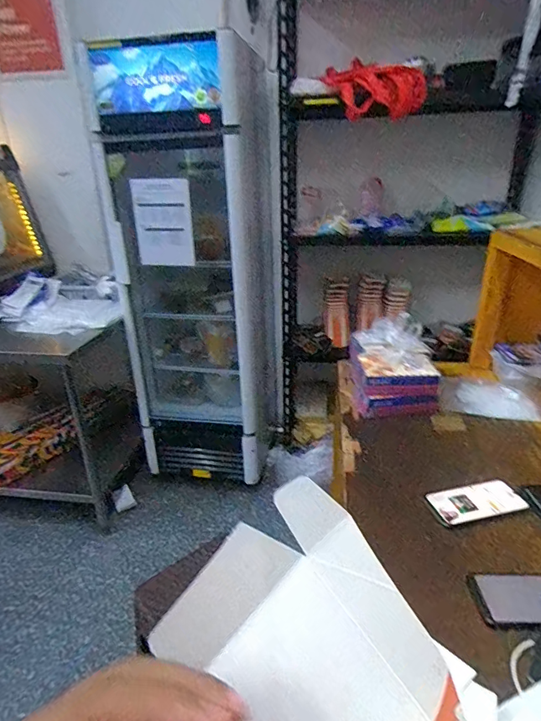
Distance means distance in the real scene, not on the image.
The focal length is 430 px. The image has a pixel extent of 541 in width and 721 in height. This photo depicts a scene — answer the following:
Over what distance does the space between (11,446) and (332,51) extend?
6.492ft

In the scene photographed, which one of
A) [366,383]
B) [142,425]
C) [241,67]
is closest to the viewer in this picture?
[366,383]

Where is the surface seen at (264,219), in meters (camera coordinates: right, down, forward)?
(-0.024, -0.589, 1.814)

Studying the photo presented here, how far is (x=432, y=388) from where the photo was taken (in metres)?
1.01

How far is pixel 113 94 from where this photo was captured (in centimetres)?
131.8

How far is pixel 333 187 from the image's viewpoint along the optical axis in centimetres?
173.2

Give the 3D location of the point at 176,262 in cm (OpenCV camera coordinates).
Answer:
(-34.7, -35.9, 159.5)

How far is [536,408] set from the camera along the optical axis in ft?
3.33

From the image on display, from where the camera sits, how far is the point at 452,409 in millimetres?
1030

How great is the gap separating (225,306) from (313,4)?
106.5 centimetres

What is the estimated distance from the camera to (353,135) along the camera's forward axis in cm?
158.2

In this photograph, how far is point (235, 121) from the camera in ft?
4.52

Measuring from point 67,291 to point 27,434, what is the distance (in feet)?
2.06

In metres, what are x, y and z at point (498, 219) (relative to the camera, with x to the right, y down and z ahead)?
(0.872, -0.539, 1.661)

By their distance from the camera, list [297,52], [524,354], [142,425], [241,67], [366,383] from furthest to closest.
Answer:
[142,425]
[297,52]
[241,67]
[524,354]
[366,383]

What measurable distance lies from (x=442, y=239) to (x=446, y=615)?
146.7 cm

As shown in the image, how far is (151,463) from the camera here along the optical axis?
189.1 centimetres

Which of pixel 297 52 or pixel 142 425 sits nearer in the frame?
pixel 297 52

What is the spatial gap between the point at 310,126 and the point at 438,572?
1.47m

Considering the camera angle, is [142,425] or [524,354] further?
[142,425]

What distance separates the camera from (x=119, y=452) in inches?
74.63

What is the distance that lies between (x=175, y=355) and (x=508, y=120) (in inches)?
62.35
